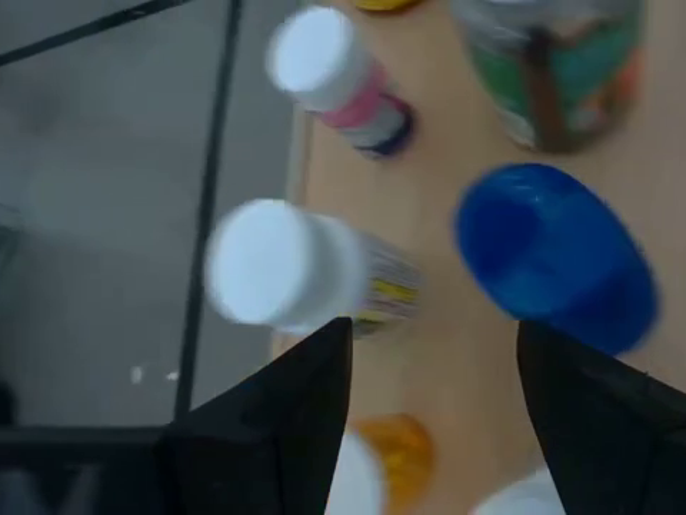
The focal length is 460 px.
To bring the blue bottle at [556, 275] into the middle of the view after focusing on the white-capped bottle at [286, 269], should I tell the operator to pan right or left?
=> Right.
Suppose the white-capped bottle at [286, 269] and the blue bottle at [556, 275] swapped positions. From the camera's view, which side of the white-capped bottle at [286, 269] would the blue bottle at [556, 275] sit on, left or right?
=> Left.
